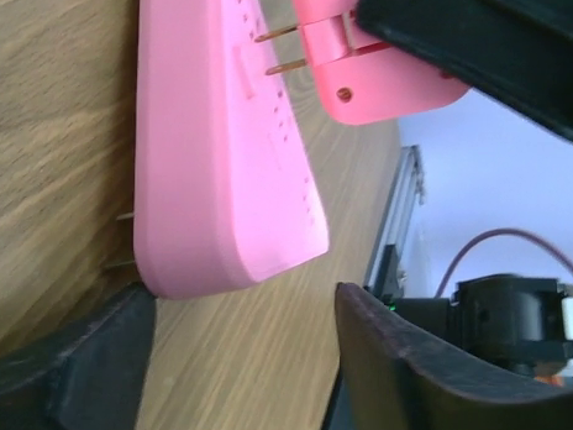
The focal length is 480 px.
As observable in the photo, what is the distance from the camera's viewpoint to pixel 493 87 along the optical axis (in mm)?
153

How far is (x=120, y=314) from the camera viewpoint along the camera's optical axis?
111mm

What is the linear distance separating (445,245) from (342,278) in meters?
0.441

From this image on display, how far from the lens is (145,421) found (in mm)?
157

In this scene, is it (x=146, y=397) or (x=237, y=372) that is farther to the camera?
(x=237, y=372)

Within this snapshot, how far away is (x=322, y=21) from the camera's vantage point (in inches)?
6.43

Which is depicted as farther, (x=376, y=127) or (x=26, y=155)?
(x=376, y=127)

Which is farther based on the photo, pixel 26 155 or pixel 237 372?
pixel 237 372

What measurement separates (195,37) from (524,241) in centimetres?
68.4

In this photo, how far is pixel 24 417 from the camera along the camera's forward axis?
6.4 cm

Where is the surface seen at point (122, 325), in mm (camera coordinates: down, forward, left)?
(26, 111, 38)

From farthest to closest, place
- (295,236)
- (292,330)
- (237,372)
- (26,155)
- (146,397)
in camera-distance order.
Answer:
(292,330)
(237,372)
(295,236)
(146,397)
(26,155)

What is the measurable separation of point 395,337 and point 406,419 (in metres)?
0.025

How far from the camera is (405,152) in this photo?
668 mm

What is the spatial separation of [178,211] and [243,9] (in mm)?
80

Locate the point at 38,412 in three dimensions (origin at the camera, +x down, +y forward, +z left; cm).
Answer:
(2.9, 6.9, 3.7)

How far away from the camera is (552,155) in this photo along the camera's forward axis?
64.1 cm

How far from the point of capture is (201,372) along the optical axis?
0.622 ft

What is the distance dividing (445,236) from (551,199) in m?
0.152

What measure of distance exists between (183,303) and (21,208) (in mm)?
76

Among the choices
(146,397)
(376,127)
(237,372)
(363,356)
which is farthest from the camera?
(376,127)

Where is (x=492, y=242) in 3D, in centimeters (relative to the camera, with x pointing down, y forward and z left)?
(4.2, 73.1, -30.6)

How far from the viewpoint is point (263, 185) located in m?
0.156
